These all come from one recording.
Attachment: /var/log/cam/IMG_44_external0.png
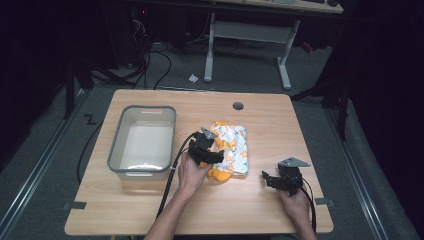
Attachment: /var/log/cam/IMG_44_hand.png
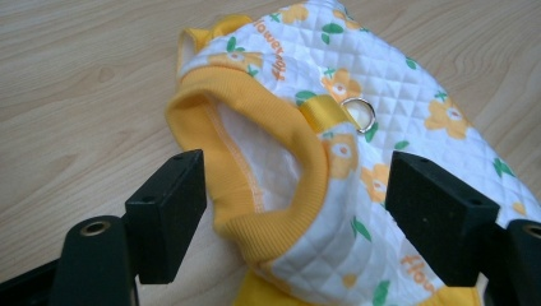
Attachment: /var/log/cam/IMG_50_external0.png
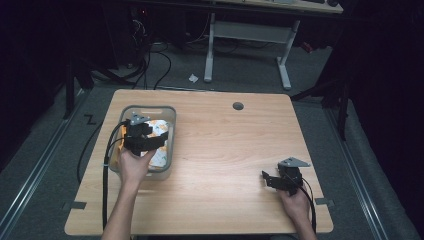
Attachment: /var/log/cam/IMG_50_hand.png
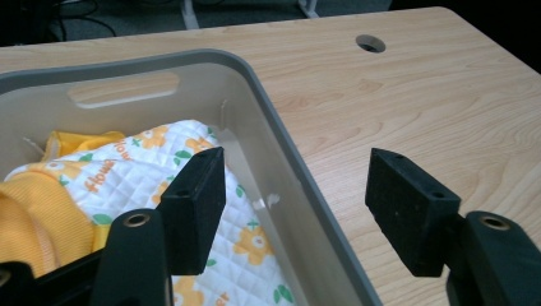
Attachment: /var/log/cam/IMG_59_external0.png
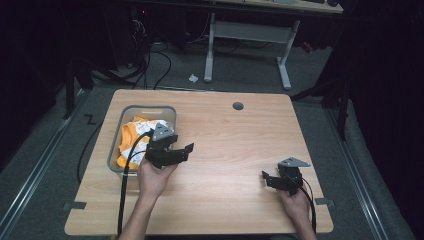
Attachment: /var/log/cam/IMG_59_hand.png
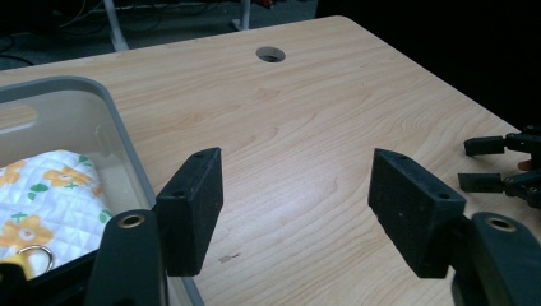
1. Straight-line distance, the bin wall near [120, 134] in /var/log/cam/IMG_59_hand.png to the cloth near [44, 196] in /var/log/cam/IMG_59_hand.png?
Approximately 7.5 centimetres.
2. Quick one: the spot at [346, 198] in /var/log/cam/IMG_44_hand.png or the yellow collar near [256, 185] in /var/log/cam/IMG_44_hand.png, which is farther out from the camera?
The yellow collar near [256, 185] in /var/log/cam/IMG_44_hand.png.
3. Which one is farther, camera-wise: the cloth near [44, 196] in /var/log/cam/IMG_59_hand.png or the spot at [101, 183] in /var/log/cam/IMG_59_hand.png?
The spot at [101, 183] in /var/log/cam/IMG_59_hand.png.
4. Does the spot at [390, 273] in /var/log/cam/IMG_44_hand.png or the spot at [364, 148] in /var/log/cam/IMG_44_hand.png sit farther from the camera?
The spot at [364, 148] in /var/log/cam/IMG_44_hand.png.
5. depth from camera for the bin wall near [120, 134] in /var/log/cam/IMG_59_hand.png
Approximately 19.7 centimetres.
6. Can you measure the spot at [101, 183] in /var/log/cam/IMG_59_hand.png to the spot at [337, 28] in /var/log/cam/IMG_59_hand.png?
Approximately 50.6 centimetres.
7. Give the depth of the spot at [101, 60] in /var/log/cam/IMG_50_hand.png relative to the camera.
Approximately 33.5 centimetres.
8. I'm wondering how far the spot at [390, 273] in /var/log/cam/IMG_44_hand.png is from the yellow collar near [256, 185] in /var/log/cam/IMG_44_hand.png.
Approximately 7.6 centimetres.
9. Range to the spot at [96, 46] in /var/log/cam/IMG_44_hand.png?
Approximately 21.8 centimetres.
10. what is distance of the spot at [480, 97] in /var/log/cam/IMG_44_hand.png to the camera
Approximately 21.1 centimetres.
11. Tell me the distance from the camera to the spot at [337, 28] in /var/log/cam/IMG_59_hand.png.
Approximately 56.0 centimetres.
